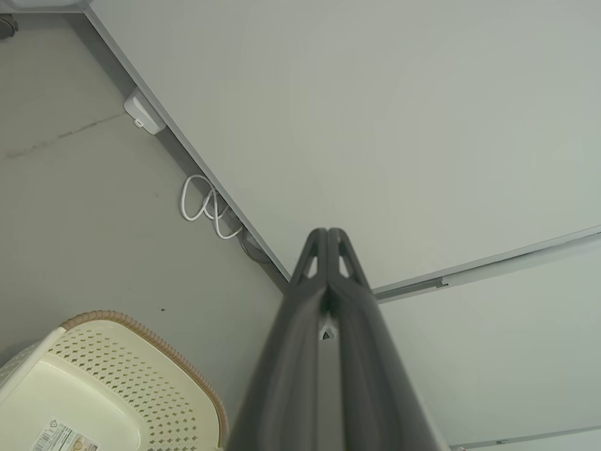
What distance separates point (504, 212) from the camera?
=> 0.702m.
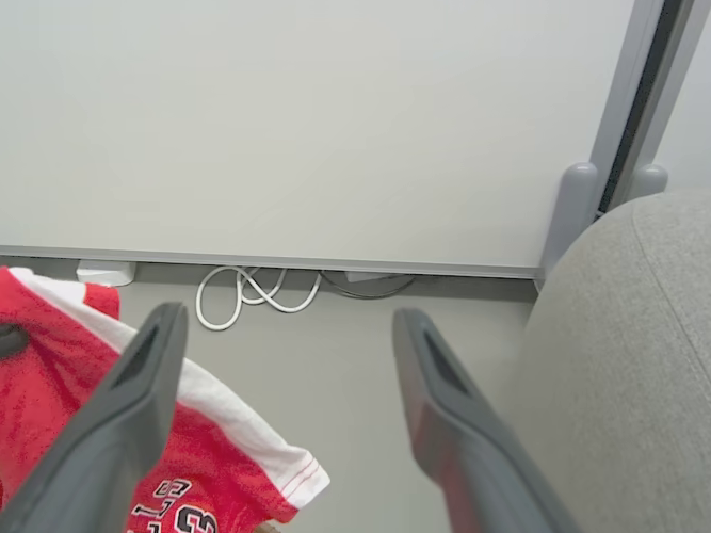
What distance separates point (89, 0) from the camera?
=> 0.585m.
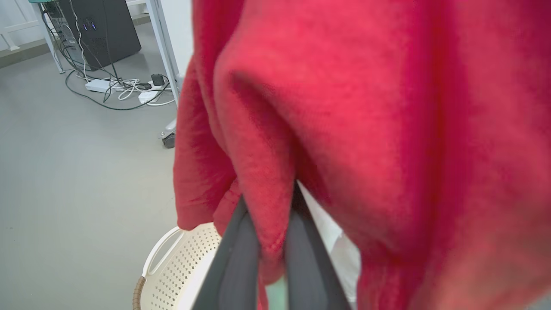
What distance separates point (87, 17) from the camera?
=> 1.272m.
